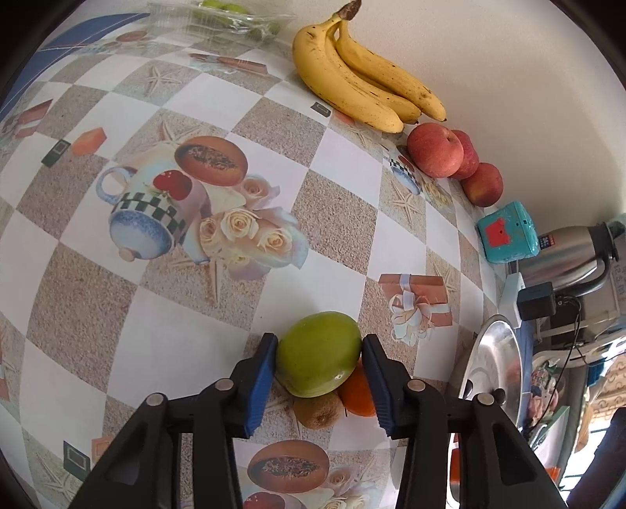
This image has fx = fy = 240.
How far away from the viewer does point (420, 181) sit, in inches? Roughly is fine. ~10 inches.
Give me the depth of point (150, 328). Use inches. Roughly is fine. ~4 inches.
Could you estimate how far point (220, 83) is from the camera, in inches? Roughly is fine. ~6 inches.
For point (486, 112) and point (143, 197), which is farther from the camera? Point (486, 112).
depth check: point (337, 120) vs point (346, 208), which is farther Point (337, 120).
